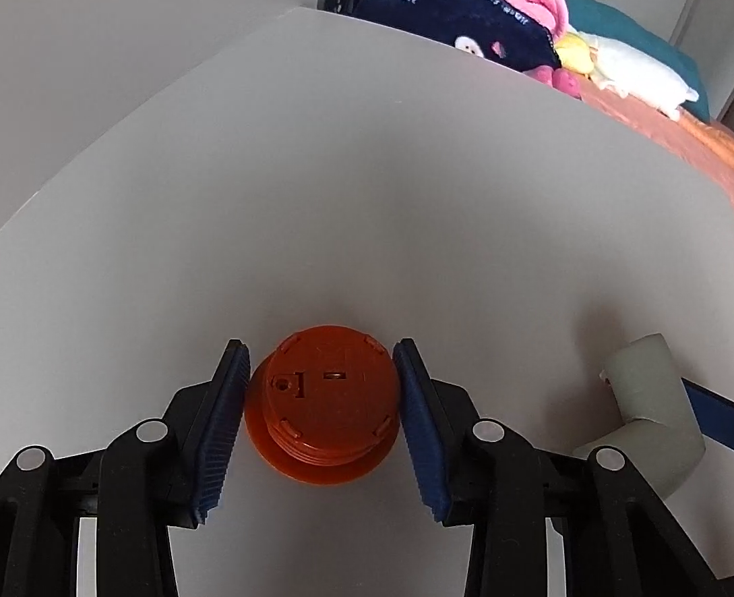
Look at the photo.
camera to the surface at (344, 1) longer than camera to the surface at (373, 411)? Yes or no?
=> Yes.
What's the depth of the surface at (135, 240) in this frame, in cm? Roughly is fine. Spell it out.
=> Fifteen centimetres.
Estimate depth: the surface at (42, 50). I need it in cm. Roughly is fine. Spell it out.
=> Eleven centimetres.
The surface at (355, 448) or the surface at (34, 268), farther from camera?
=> The surface at (34, 268).
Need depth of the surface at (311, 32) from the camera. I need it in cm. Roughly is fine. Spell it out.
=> Twenty-nine centimetres.
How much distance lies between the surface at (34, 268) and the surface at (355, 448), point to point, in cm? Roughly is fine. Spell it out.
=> Fifteen centimetres.
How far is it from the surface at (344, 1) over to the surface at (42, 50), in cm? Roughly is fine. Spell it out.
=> Thirty-nine centimetres.
